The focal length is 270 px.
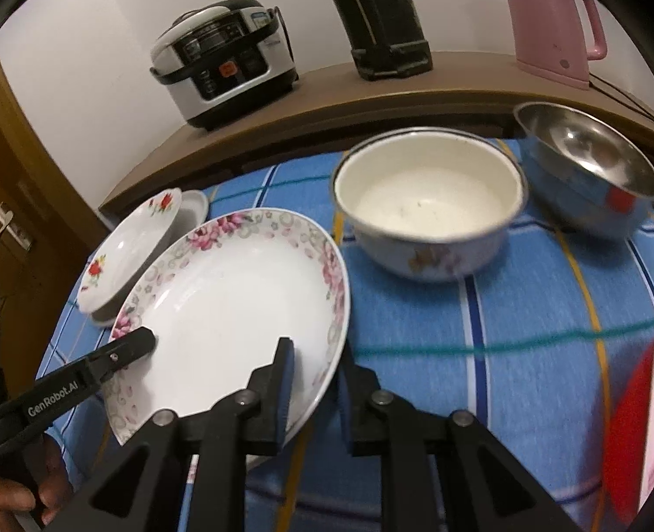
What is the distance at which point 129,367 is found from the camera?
13.8cm

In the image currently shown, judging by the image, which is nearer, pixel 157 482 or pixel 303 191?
pixel 157 482

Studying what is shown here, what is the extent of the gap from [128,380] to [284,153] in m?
0.285

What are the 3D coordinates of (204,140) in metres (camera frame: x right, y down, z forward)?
(-0.175, -0.186, 0.331)

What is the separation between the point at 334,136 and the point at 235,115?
7.35 inches

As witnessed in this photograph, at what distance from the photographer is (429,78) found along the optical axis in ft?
0.821

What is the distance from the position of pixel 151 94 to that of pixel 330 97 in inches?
24.04

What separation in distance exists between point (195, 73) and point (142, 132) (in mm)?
386

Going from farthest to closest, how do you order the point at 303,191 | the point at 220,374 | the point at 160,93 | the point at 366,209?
the point at 160,93
the point at 303,191
the point at 366,209
the point at 220,374

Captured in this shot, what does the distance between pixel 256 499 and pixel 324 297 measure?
0.109m

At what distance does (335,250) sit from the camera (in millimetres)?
128

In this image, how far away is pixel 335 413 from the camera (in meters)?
0.109

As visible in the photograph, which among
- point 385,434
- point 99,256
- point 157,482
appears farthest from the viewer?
point 99,256

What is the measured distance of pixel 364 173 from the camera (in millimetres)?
162

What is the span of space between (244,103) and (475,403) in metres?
0.424

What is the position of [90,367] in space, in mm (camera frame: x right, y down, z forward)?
(-124, 52, 92)

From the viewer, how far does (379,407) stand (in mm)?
71

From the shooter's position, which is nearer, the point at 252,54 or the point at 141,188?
the point at 252,54

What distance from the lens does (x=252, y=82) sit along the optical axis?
30.4 cm

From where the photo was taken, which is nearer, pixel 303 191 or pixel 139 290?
pixel 139 290

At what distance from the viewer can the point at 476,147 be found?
13.5cm

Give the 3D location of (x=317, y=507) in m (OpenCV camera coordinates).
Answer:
(-0.002, 0.103, 0.080)

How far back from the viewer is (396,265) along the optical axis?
0.124 m
